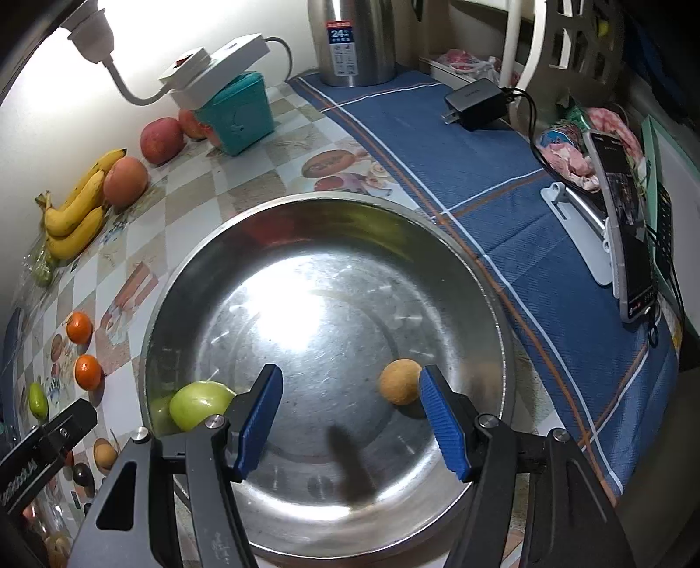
- point (463, 300) z distance from camera: 15.0 cm
- far object point (221, 86) vs point (356, 490): point (221, 86)
- farther from viewpoint point (467, 229) vs point (489, 112): point (489, 112)
- closest between point (452, 455) and point (376, 325): point (452, 455)
- spatial distance point (376, 325) to point (463, 300): 5.7 cm
